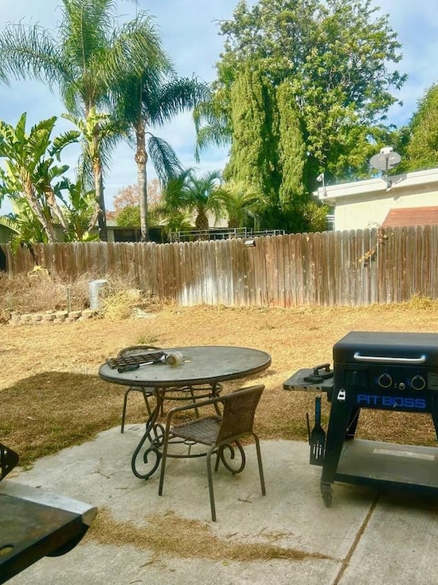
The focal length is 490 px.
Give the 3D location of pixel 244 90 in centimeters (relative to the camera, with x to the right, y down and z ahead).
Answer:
(115, -928, 2301)

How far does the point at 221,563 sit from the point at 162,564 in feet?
0.95

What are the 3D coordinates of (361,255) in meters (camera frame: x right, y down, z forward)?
(3.21, -0.83, 11.18)

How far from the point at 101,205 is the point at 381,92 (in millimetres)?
17909

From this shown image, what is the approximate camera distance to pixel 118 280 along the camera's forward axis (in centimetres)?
1311

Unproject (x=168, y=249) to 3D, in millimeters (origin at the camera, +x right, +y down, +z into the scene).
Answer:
(-1362, -1142, 13285)

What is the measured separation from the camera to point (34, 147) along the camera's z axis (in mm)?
13662

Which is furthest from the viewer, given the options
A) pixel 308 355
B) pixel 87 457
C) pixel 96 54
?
pixel 96 54

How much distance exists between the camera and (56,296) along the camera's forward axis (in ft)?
39.9

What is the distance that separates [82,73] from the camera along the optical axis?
56.4ft

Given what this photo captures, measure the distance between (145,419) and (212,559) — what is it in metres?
2.44

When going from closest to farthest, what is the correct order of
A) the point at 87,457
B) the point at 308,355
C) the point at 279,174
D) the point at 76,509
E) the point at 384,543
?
the point at 76,509
the point at 384,543
the point at 87,457
the point at 308,355
the point at 279,174

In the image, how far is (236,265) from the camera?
41.4 feet

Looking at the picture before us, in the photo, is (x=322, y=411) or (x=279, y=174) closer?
(x=322, y=411)

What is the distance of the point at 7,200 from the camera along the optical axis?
1572 centimetres

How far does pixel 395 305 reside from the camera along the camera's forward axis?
1072 centimetres

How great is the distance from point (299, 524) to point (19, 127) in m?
13.4

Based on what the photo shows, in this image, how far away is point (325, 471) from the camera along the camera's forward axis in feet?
9.17

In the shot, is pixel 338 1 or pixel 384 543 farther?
pixel 338 1

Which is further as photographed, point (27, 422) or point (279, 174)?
point (279, 174)

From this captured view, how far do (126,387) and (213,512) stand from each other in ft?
10.6

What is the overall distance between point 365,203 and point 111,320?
7.86 metres

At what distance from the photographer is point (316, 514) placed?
9.09ft
